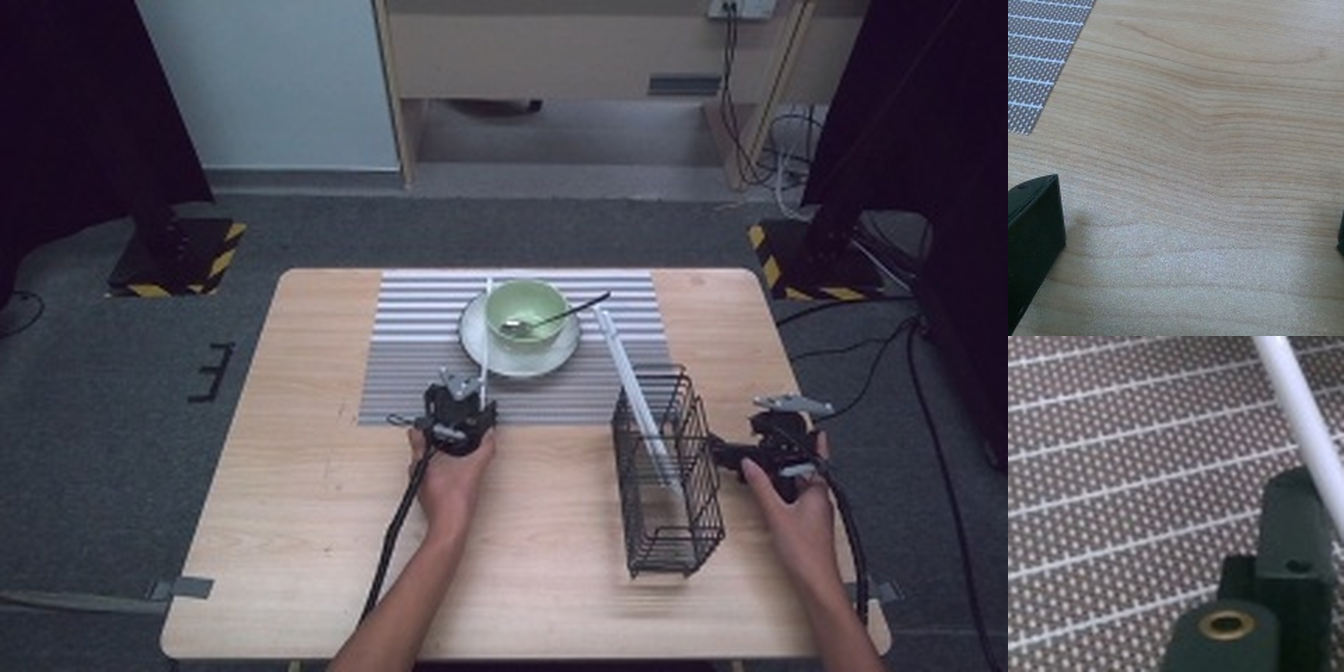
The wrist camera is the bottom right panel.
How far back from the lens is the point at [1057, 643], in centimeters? Roughly 11.6 centimeters
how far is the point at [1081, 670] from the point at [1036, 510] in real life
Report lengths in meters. Roughly 0.033 meters
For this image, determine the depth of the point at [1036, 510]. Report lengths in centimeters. Roughly 13.0 centimeters
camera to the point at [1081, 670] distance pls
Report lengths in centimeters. Roughly 11.3 centimeters
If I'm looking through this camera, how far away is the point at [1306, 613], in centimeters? Roughly 7.1 centimeters
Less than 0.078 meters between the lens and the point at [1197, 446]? No
